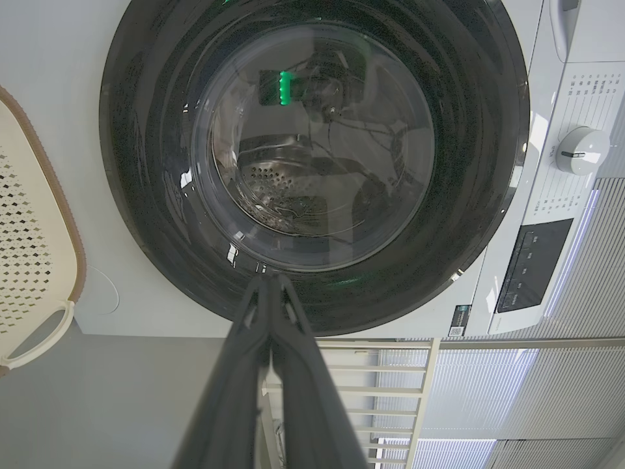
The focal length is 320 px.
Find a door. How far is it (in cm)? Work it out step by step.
Pixel: (143, 163)
Edge pixels: (105, 168), (513, 168)
Span in the image = 513 − 105 = 408 px
True span ≈ 43.8 cm
Depth = focal length × true span ÷ span in the image = 320 × 43.8 ÷ 408 = 34.4 cm
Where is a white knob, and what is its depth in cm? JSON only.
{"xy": [579, 151], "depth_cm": 31.2}
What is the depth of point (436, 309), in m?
0.436
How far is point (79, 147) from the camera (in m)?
0.394
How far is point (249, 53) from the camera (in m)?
0.342
